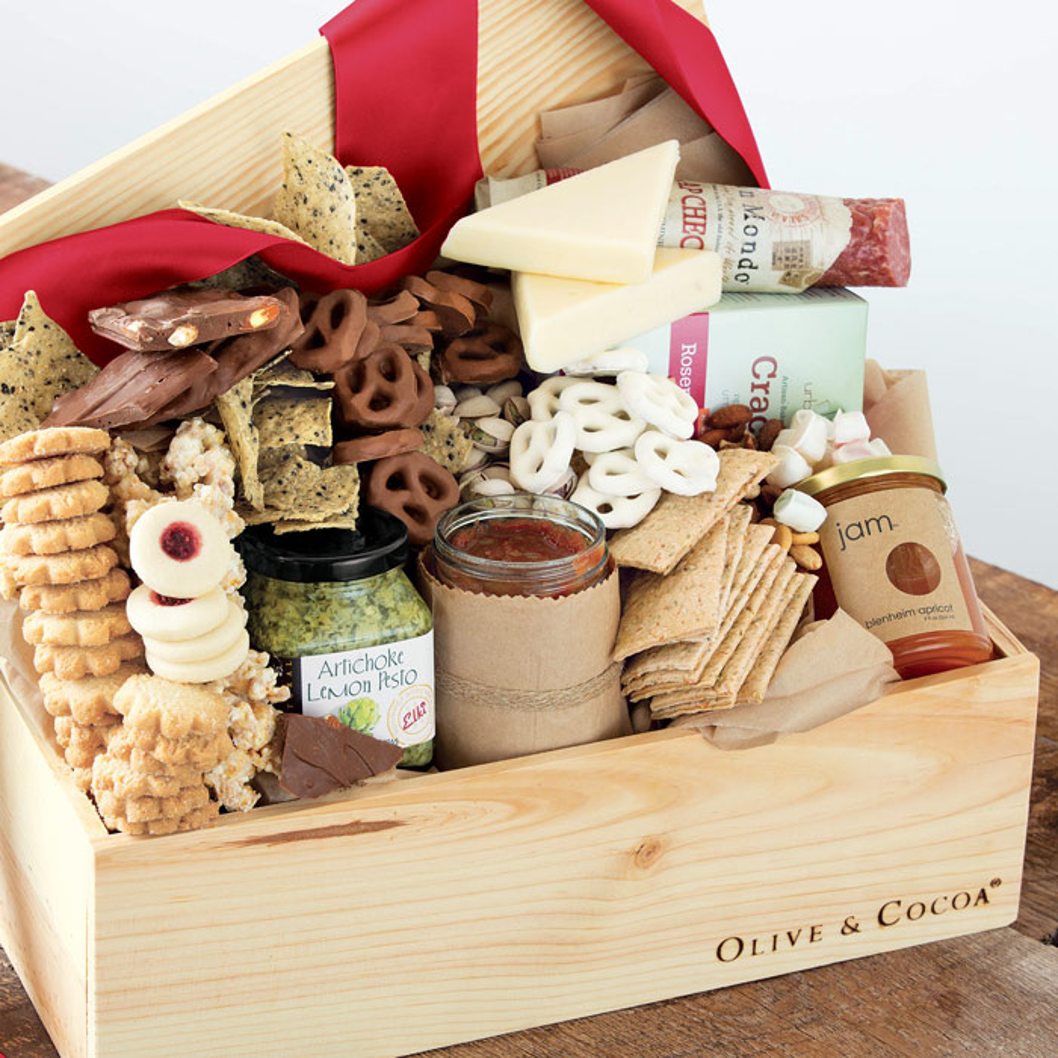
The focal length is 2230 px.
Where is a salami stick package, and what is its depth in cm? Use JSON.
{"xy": [770, 232], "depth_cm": 96.9}
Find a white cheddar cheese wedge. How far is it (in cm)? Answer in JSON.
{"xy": [578, 224], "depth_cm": 91.1}
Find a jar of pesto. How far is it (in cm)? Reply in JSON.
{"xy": [346, 627], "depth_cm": 80.3}
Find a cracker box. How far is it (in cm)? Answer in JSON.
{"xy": [767, 351], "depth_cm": 96.5}
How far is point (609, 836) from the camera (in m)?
0.829
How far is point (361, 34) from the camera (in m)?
0.945
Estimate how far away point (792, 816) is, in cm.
85.6
